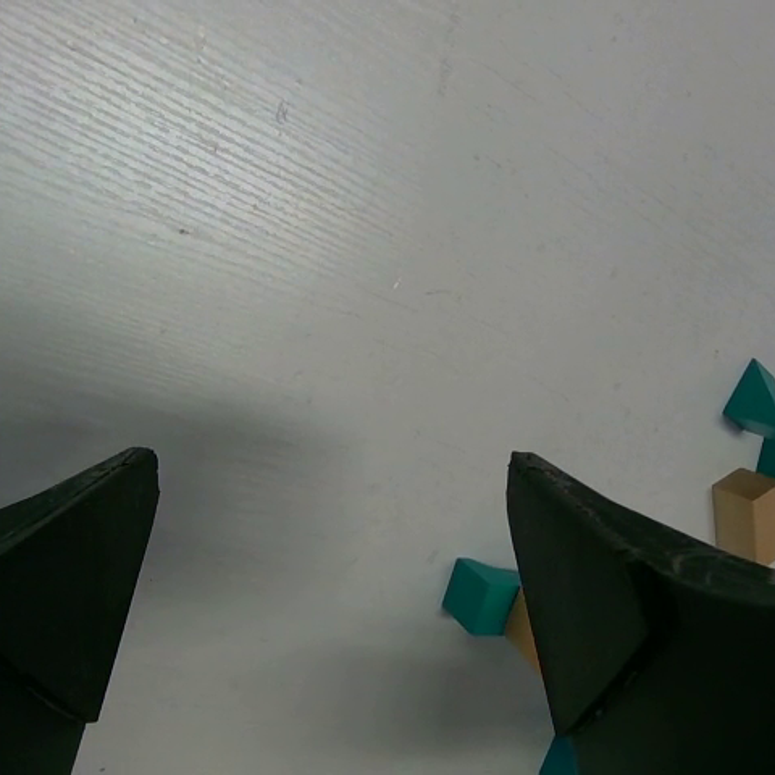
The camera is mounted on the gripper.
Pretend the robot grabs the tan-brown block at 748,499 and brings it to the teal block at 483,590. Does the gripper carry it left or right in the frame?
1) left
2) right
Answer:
1
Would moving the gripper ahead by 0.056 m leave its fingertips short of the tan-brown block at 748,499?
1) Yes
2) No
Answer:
1
